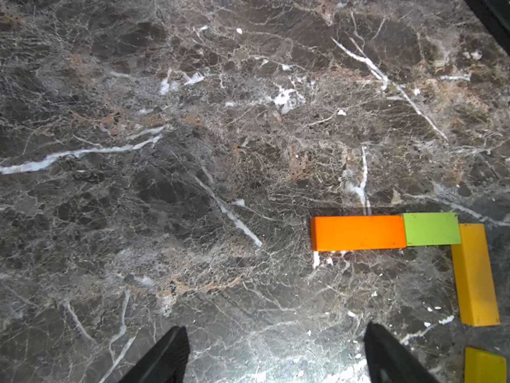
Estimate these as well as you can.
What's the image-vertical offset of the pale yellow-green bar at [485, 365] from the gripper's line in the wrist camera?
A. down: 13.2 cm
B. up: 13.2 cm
A

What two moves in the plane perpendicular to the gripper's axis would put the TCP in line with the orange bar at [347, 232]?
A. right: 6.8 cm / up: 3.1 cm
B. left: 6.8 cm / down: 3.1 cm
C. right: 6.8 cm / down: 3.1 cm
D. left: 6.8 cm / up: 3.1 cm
C

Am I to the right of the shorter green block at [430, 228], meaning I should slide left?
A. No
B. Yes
A

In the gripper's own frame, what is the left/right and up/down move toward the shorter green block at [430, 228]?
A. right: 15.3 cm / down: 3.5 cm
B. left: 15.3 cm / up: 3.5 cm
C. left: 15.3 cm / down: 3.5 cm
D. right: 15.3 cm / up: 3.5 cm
A

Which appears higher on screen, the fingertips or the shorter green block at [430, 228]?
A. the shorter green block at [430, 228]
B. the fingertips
A

